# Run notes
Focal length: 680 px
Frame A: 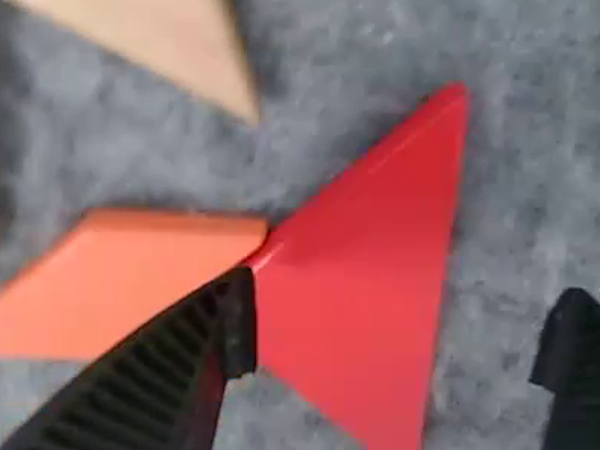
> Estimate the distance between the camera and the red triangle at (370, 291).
About 14.1 cm.
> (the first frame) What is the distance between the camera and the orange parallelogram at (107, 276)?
About 13.9 cm.
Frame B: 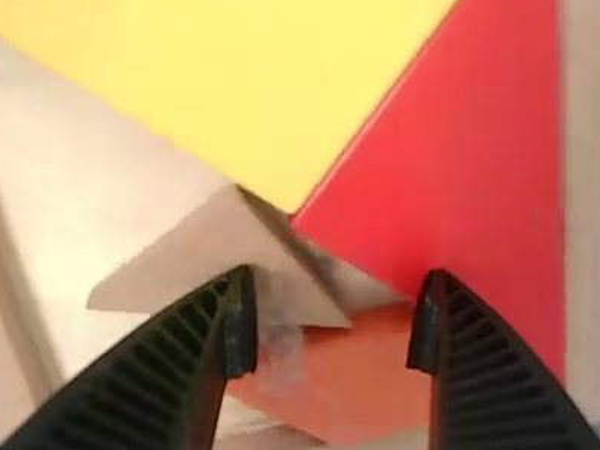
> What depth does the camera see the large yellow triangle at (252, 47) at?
About 10.7 cm.
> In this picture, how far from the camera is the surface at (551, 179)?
About 12.5 cm.
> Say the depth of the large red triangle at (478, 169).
About 12.1 cm.
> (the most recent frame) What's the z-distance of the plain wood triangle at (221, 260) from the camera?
About 12.8 cm.
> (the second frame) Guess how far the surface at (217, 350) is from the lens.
About 11.1 cm.
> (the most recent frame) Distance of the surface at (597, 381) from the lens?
About 14.5 cm.
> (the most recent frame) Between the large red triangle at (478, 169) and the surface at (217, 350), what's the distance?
About 5.5 cm.
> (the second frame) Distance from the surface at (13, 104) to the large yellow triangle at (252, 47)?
About 4.2 cm.
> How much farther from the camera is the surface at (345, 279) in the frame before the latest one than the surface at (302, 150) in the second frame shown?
2.5 cm.
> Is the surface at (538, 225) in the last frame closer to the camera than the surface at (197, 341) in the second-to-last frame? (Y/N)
N.
